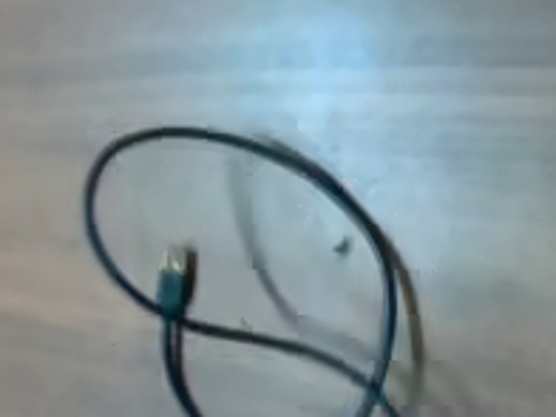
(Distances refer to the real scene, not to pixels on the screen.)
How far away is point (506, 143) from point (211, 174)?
0.552 feet

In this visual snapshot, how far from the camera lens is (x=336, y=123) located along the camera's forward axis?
442 mm

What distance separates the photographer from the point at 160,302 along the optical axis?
51.5 centimetres

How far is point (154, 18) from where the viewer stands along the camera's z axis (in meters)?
0.517

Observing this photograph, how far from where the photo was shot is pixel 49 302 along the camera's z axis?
572 mm

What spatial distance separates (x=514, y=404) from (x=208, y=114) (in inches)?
8.60

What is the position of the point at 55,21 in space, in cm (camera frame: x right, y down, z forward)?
(-13.2, -11.3, 56.8)

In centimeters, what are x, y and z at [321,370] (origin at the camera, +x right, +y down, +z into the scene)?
(2.3, 7.8, 44.7)

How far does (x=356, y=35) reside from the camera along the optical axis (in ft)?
1.425

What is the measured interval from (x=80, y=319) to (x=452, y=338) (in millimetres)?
244

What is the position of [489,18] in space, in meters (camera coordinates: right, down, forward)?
(0.092, -0.083, 0.391)

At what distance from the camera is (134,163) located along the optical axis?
20.75 inches

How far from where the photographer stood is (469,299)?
1.305 ft

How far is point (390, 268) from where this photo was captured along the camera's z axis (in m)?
0.423

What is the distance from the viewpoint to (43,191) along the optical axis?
0.576m
